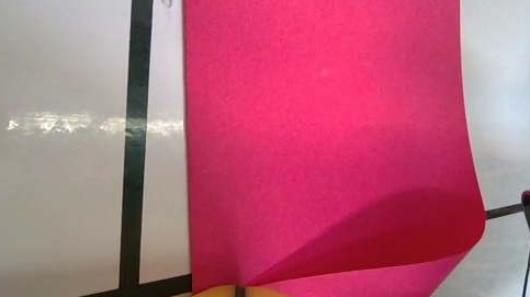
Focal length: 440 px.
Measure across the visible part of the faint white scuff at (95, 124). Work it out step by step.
Physical size ≈ 3.0 cm
Endpoints: (8, 122), (182, 126)
Apparent size = sqrt((182 - 8)^2 + (126 - 122)^2) = 174 px
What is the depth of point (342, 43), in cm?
10.5
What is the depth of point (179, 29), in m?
0.079
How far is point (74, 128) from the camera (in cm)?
7.0
